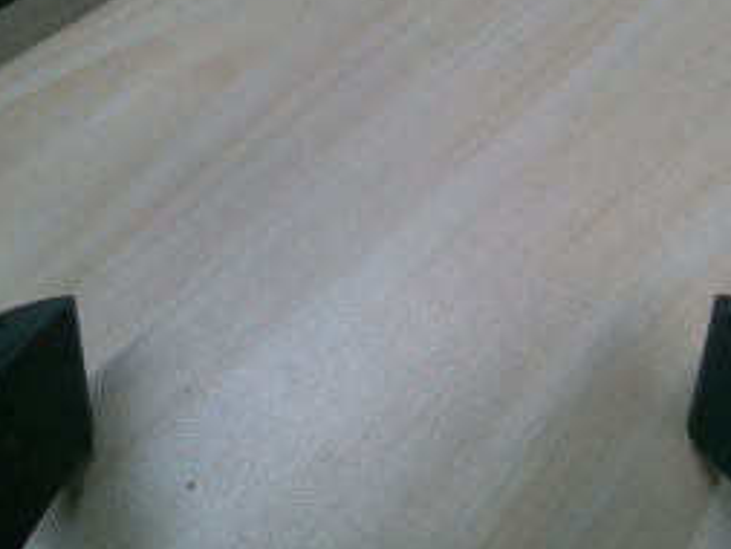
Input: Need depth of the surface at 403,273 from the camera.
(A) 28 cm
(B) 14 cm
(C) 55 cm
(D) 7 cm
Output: B
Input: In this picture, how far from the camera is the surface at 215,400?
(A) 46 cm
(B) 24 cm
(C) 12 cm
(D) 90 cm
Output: C
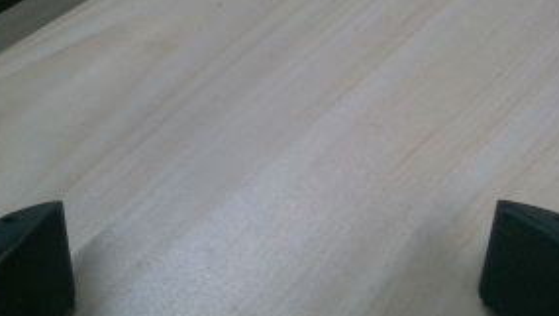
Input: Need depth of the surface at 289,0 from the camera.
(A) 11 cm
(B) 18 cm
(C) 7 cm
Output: B
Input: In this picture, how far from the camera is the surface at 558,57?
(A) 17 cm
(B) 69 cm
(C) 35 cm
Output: A
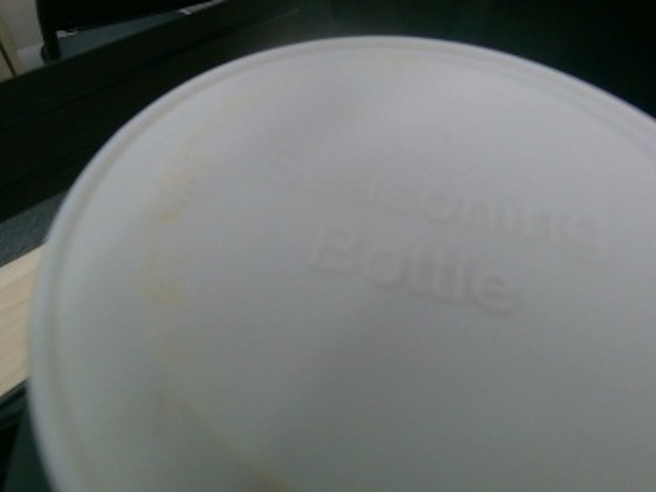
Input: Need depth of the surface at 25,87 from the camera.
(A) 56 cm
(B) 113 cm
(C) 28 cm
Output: C
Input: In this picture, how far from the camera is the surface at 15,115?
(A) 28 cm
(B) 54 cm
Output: A
